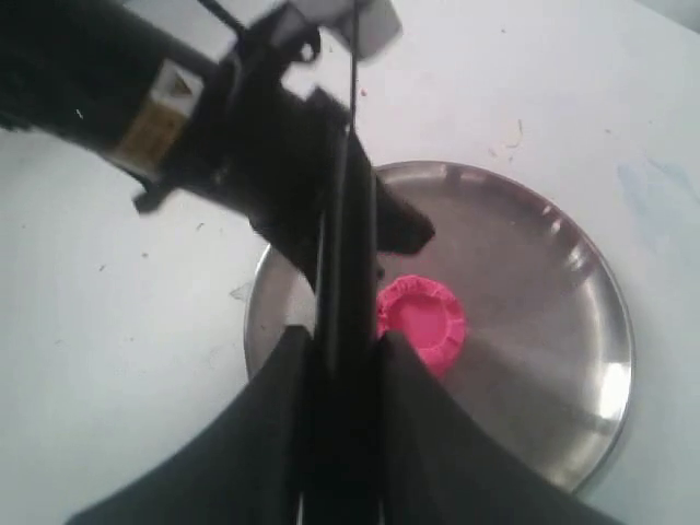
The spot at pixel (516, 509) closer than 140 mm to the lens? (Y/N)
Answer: Y.
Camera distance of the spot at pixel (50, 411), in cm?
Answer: The camera is 37.5 cm from the spot at pixel (50, 411).
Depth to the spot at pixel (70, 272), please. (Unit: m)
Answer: Estimated at 0.430 m.
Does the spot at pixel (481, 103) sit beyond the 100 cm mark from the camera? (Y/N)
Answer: N.
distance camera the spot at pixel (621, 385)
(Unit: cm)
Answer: I'd say 35.3 cm.
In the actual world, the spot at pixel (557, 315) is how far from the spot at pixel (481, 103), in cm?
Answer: I get 21.2 cm.
